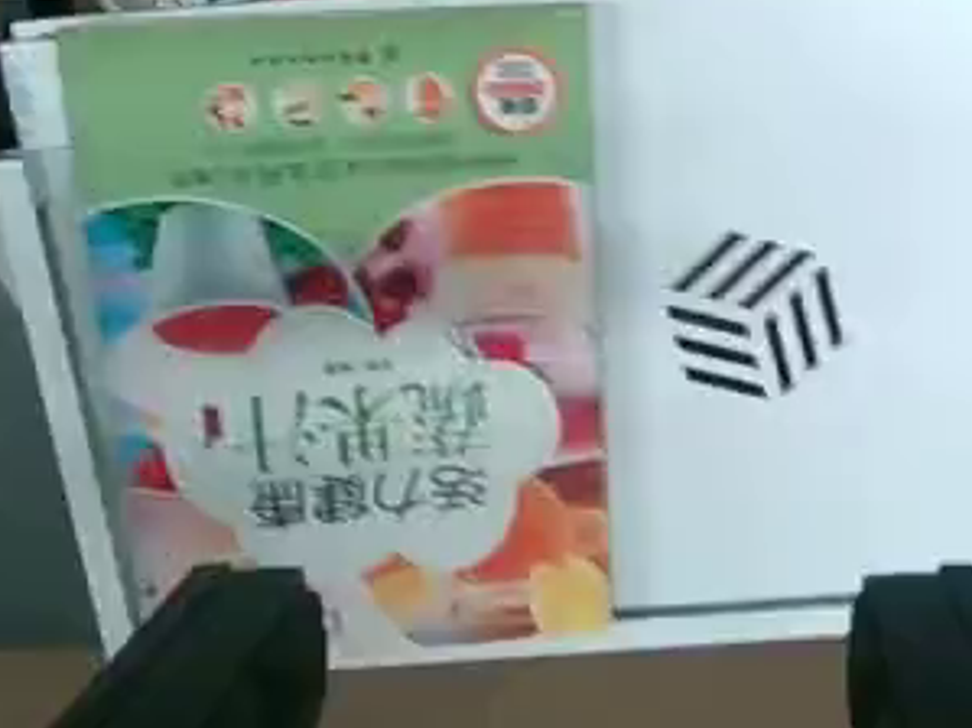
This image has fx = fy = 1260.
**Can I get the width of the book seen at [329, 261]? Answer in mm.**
Something like 187 millimetres.

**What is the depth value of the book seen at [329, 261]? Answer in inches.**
17.4 inches from the camera.

